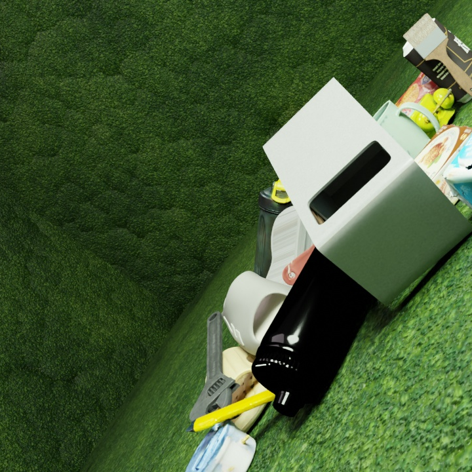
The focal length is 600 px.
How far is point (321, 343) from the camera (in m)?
0.632
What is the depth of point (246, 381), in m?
0.848
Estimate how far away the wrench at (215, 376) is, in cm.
84.6
